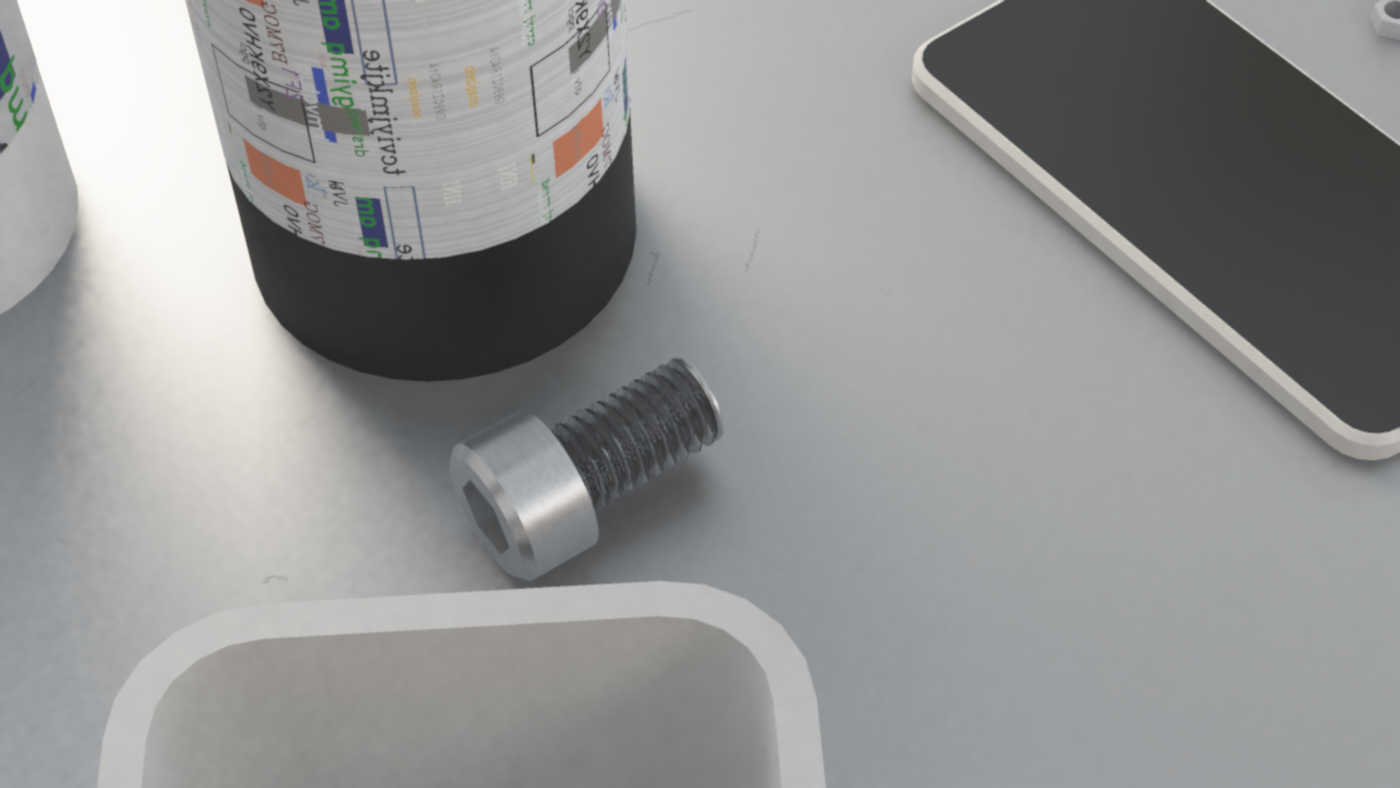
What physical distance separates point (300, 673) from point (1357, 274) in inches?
10.21

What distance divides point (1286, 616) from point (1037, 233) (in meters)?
0.111

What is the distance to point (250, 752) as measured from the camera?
1.258 ft

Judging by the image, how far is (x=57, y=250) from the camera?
0.525m

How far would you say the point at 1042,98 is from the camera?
0.543 metres

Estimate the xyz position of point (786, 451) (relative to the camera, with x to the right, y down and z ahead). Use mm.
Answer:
(18, 12, 490)

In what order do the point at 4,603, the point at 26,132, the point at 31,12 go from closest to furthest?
the point at 4,603
the point at 26,132
the point at 31,12

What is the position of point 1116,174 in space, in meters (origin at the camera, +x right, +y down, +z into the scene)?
(0.095, -0.050, 0.527)

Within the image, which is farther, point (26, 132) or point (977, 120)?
point (977, 120)

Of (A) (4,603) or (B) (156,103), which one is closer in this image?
(A) (4,603)

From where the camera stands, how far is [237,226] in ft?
1.746

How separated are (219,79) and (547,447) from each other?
3.82 inches

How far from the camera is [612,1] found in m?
0.459

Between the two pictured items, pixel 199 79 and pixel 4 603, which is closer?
pixel 4 603

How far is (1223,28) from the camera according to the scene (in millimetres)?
557

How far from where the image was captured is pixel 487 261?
477 millimetres

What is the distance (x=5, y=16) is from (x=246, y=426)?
3.88 inches

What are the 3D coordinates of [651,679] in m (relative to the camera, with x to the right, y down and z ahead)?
(-0.008, 0.046, 0.376)

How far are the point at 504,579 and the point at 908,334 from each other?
10.7 centimetres

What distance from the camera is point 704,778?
1.313ft

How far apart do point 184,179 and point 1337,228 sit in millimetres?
263

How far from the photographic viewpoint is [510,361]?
504 mm

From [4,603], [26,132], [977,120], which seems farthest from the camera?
[977,120]
